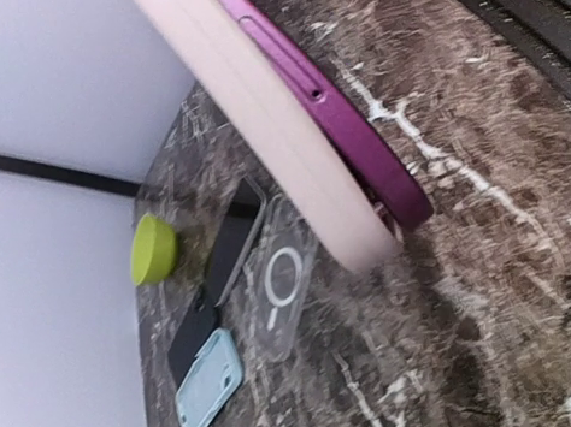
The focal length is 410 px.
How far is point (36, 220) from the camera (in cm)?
81.8
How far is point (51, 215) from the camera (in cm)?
84.4
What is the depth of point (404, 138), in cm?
28.2
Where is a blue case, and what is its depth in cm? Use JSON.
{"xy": [216, 374], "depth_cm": 46.2}
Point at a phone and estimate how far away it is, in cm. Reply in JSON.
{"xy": [242, 221], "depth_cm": 45.9}
